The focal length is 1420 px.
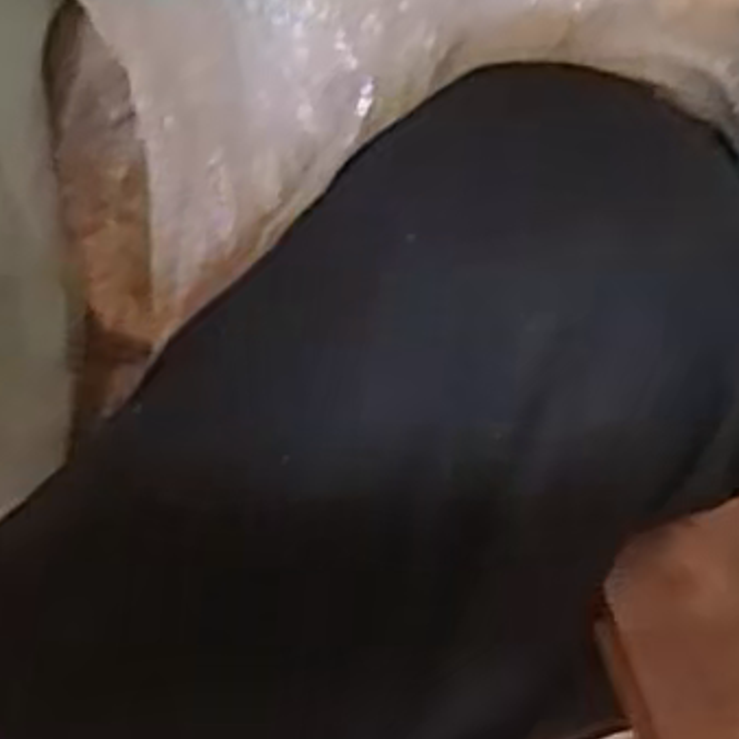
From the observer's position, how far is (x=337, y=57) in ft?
1.37

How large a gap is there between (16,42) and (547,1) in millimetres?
164

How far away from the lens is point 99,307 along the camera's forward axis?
1.525 ft

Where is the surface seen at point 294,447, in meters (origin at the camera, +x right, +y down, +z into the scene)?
(-0.021, 0.022, 0.403)

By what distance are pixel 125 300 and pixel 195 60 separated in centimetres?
9.0

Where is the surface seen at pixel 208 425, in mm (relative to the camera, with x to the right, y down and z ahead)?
(-44, 16, 405)

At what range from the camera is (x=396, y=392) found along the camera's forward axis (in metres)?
0.39

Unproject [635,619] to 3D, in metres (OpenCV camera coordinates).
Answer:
(0.077, 0.073, 0.405)

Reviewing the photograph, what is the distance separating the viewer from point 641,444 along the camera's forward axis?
0.39 metres

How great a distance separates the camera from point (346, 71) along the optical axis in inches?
16.32

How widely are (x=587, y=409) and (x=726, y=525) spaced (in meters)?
0.06

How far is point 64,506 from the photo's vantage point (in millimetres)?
419

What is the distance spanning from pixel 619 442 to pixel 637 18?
5.05 inches

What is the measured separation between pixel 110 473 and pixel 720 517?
17.7 cm

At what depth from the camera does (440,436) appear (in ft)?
1.29

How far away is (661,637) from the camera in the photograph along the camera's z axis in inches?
15.83

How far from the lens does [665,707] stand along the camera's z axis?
399mm
